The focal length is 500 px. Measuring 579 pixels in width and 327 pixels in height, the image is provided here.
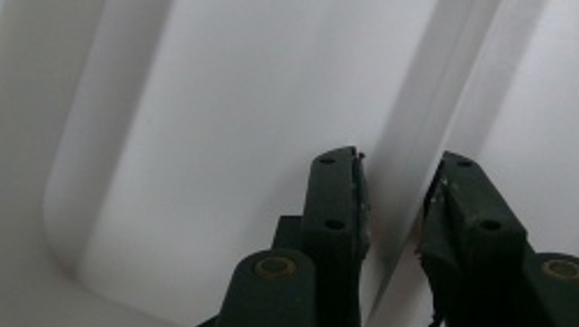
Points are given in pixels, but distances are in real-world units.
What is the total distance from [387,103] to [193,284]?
0.196 feet

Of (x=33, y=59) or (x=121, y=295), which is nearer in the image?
(x=33, y=59)

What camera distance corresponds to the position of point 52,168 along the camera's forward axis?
0.384ft

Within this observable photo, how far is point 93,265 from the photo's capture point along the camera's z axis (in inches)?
4.73

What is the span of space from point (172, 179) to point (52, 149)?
0.084 ft

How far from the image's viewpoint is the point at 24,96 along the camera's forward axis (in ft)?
0.327

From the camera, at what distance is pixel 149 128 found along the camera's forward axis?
0.375 ft

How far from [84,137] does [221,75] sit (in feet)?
0.108

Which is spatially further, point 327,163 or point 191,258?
point 191,258

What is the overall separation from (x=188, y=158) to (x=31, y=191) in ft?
0.108

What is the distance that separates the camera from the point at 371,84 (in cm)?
10.8

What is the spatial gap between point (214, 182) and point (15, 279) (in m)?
0.041

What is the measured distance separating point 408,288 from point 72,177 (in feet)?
0.252

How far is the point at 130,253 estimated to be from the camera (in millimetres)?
119

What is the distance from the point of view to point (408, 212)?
0.092 metres

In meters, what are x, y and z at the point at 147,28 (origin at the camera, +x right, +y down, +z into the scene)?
(-0.030, -0.028, 0.111)

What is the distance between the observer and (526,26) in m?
0.103

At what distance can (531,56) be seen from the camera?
0.340 ft

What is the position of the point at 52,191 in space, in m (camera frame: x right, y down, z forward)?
(-0.052, 0.006, 0.118)

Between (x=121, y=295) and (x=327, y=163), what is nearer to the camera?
(x=327, y=163)

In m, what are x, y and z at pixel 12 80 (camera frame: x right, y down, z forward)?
(-0.049, -0.015, 0.096)
